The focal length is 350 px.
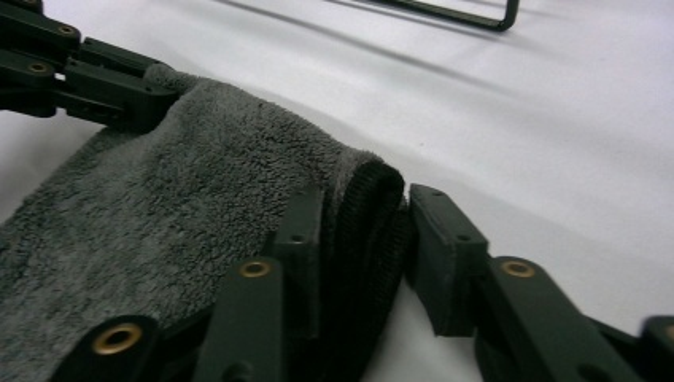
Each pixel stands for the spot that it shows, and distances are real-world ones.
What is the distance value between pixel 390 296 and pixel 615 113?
0.096 metres

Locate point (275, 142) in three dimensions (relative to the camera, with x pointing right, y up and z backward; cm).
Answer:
(-1.8, 1.4, -10.4)

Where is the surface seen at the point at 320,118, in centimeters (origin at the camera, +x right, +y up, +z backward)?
(-0.7, 3.0, -14.6)

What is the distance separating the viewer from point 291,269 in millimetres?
70

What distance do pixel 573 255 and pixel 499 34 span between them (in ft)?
0.300

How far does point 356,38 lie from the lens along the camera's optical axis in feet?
0.529

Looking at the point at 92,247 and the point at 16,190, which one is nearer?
the point at 92,247

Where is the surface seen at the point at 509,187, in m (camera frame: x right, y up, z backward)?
(0.056, 0.001, -0.111)

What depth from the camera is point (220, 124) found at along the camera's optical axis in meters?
0.119

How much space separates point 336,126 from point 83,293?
0.102 metres

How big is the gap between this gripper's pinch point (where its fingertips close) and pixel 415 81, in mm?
62

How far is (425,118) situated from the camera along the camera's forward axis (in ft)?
0.430

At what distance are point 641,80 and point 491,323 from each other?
0.352 feet

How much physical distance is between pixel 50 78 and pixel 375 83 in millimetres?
124

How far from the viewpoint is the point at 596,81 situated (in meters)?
0.117

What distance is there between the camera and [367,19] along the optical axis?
0.165 m

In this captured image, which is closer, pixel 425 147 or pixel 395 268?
pixel 395 268

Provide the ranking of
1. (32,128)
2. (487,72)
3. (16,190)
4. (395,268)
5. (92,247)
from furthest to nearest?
(32,128) → (16,190) → (487,72) → (92,247) → (395,268)

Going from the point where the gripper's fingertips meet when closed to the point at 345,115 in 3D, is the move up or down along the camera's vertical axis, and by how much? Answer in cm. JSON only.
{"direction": "up", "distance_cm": 3.8}

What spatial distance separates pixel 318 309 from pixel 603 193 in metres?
0.091

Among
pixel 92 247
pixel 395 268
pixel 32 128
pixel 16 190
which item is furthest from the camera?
pixel 32 128

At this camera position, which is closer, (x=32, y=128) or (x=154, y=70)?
(x=154, y=70)

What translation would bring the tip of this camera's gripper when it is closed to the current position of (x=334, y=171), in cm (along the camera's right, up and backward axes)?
(-0.9, 1.2, 1.8)

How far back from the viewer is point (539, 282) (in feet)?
0.206

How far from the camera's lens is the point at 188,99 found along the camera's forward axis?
0.136 m

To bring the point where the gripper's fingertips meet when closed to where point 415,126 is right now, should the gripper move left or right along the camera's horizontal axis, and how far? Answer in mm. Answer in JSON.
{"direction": "right", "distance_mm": 21}

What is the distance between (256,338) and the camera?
0.160ft
